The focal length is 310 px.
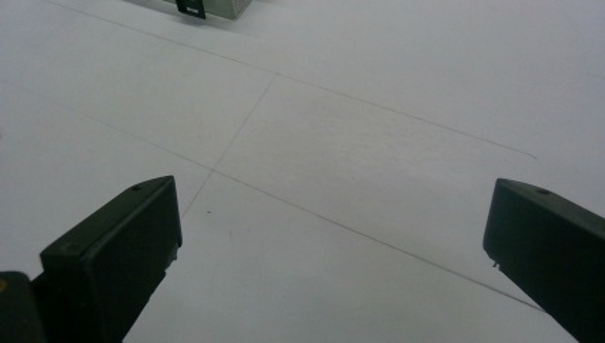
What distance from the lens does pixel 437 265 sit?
0.573 feet

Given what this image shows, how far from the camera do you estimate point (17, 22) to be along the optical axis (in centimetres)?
28.8

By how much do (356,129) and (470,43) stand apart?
12.8 cm

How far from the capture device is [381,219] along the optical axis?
0.187 meters

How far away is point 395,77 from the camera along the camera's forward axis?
23.6 cm

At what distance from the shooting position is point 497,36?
0.252m

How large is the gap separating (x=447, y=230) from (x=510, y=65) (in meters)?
0.150

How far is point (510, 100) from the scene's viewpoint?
0.732ft

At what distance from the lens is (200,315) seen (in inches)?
6.60

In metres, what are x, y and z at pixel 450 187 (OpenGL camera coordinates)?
(0.093, -0.011, -0.195)

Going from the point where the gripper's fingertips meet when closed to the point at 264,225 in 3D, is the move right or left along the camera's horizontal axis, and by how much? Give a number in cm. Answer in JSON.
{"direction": "left", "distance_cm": 3.1}

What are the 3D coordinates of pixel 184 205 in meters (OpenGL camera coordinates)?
(-0.074, -0.022, -0.196)

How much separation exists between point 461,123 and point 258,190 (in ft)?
0.483

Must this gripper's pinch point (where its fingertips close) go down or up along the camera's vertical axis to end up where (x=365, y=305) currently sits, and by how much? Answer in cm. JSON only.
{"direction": "down", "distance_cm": 6.6}

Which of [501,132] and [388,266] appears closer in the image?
[388,266]

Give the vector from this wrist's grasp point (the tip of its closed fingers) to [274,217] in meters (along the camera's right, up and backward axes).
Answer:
(-0.026, -0.022, -0.078)

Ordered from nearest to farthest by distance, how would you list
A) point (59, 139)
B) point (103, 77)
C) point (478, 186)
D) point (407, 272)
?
point (407, 272) → point (478, 186) → point (59, 139) → point (103, 77)

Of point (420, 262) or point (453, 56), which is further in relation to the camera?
point (453, 56)

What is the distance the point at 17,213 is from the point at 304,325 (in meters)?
0.196

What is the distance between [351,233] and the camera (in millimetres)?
184

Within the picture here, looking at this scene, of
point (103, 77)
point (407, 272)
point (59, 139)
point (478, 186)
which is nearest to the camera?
point (407, 272)

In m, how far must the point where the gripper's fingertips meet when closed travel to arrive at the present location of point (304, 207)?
0.082

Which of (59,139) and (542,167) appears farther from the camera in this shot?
(59,139)

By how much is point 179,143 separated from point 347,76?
0.441 feet

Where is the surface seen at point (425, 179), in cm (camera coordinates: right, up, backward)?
(7.9, -0.5, -19.8)

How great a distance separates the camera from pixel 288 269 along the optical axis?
0.176 metres

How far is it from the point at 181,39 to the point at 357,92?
15.8cm
